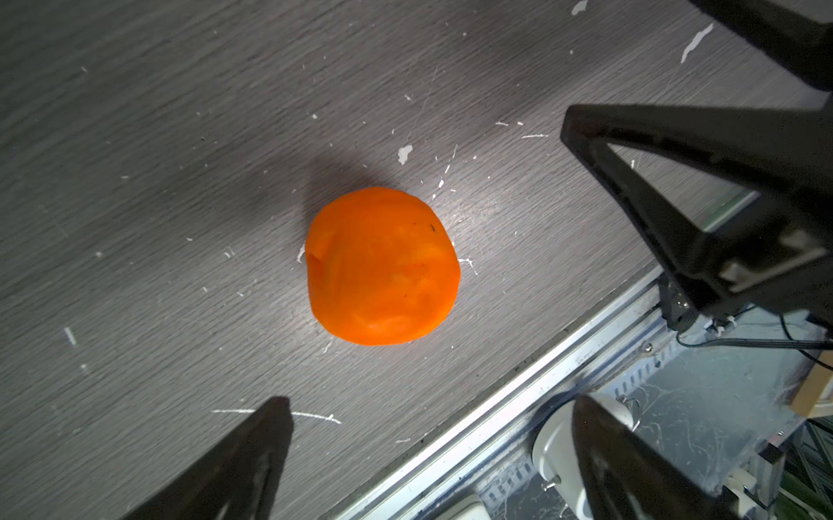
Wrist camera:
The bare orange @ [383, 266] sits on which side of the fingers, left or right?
Left.
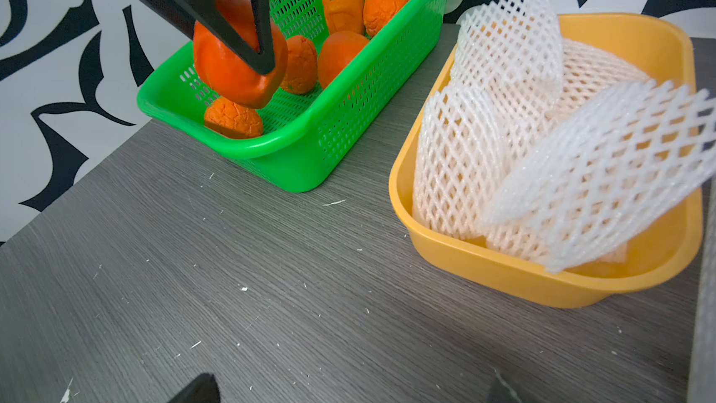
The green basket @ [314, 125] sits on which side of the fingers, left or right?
Left.
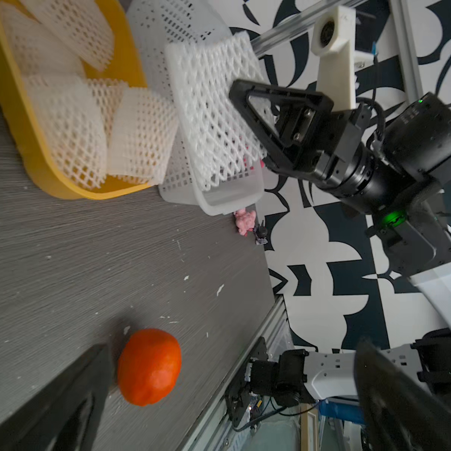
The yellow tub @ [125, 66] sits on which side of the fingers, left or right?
Left.
